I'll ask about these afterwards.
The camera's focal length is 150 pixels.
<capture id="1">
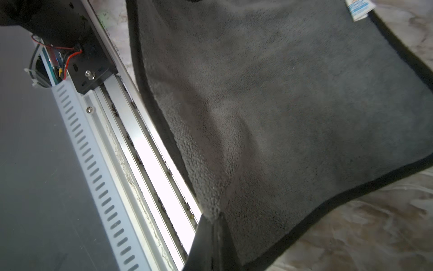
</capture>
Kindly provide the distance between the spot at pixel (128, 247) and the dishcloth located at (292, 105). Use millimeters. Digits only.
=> 259
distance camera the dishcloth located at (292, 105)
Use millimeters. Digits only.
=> 165
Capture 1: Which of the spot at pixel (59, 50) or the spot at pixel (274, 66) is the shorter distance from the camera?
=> spot at pixel (274, 66)
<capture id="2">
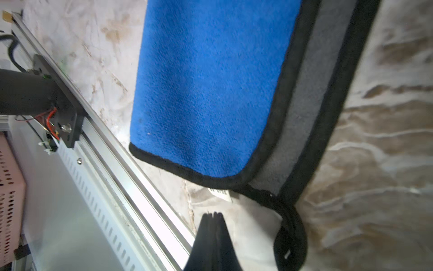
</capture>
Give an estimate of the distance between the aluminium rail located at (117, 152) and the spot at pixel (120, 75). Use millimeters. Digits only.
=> 91
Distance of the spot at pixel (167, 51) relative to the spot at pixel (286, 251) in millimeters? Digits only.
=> 154
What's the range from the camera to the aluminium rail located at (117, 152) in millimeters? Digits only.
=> 198
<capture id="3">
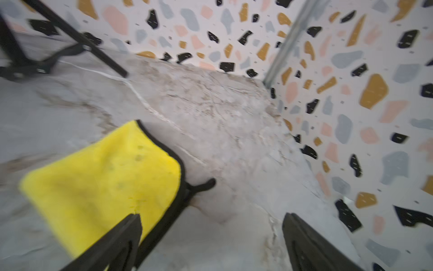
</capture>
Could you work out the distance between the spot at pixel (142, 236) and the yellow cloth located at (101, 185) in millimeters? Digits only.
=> 81
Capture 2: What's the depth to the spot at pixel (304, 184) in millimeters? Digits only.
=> 96
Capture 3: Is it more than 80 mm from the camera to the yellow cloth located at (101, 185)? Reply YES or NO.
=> YES
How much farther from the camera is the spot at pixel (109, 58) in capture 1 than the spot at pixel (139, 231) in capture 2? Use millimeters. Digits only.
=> 59
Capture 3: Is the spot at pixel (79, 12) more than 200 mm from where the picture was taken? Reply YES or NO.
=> YES
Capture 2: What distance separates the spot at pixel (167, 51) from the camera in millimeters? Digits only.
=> 115
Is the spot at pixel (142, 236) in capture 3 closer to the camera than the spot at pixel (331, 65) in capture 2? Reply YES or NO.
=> NO
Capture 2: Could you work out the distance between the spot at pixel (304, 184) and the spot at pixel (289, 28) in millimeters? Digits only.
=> 91
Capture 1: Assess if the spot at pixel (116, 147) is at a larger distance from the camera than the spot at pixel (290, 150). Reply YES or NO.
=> YES
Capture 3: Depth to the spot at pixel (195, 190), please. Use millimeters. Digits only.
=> 233
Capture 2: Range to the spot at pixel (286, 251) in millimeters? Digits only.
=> 98
